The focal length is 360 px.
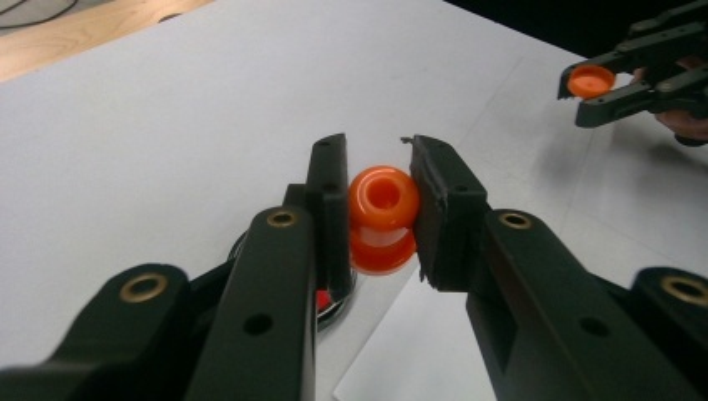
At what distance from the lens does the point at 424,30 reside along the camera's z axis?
40.3 cm

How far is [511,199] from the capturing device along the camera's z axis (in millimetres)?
262

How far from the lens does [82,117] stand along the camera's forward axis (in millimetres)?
250

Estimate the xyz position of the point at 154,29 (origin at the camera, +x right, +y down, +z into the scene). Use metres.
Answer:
(-0.181, -0.156, 0.326)

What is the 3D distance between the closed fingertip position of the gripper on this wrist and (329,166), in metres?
0.020

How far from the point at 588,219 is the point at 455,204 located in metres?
0.234

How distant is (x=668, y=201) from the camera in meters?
0.288

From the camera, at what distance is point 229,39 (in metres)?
0.335

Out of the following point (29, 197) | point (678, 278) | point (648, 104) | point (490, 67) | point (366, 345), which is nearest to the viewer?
point (678, 278)

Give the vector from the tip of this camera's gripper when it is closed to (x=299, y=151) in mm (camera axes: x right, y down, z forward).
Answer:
(-44, -31, 153)

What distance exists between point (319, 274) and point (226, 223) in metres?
0.148

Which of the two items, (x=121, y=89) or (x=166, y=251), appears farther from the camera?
(x=121, y=89)

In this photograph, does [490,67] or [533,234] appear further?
[490,67]

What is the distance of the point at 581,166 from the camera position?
298 mm

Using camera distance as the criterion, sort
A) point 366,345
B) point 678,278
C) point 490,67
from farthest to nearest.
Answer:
point 490,67
point 366,345
point 678,278

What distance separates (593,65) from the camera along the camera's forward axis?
25.0 cm

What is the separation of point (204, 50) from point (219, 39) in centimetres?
2.3

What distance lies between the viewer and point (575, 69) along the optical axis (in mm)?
252

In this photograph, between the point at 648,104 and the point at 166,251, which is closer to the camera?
the point at 166,251

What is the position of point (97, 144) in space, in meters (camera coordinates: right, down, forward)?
(-0.170, -0.037, 0.238)

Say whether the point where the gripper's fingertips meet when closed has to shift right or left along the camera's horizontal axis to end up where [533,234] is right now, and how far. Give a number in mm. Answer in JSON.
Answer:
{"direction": "right", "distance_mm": 31}

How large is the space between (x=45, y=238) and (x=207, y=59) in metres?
0.188

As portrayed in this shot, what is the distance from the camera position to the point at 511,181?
275mm

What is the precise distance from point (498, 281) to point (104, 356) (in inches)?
2.52

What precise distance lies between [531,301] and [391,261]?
0.172 ft

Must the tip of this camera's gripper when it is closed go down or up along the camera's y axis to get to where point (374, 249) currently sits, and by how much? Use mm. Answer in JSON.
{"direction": "down", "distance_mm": 19}

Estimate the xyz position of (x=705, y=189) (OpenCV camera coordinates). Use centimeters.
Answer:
(29.6, -0.9, 30.4)
